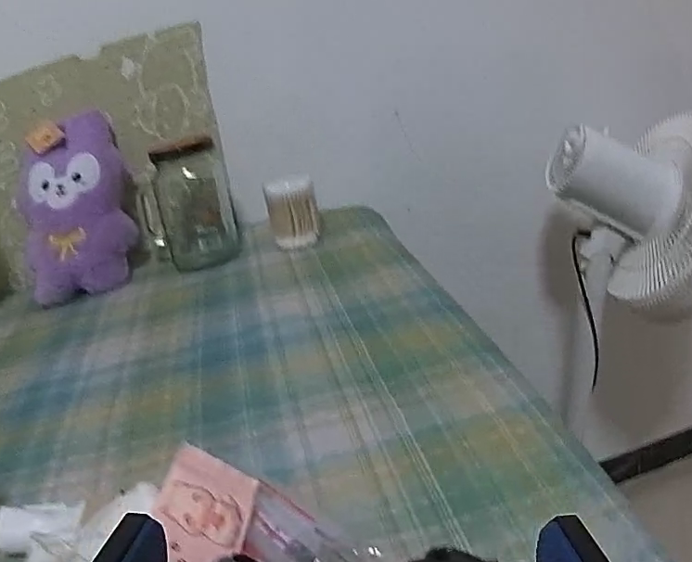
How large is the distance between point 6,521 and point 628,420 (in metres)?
1.10

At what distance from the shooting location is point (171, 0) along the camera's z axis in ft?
2.03

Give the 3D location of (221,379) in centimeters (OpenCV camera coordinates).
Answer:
(-9.0, 7.0, 40.1)

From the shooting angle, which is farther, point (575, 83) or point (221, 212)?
point (575, 83)

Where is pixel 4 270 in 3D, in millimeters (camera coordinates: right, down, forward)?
(-464, -31, 682)

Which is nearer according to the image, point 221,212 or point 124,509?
point 124,509

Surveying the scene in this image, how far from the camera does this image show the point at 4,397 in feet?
1.41

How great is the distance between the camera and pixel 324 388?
1.213 feet

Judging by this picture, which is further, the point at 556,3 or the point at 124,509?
the point at 556,3

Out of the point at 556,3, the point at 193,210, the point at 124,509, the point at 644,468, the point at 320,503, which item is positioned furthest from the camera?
the point at 644,468

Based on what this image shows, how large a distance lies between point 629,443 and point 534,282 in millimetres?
495

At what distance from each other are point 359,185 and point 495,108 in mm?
221

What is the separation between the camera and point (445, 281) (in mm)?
831

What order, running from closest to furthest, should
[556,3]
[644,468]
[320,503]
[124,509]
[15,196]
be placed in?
[124,509], [320,503], [15,196], [556,3], [644,468]

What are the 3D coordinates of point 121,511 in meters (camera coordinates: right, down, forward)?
(-0.095, 0.094, 0.213)

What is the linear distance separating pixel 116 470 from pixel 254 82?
0.51 metres

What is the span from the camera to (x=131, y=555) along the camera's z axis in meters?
0.09

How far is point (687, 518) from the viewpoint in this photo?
0.99 m

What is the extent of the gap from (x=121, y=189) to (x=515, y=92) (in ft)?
1.75

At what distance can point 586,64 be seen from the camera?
751 mm

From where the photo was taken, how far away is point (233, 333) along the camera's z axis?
18.31 inches

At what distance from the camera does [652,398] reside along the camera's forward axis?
1030 mm

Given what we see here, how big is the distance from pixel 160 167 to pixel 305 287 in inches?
8.56
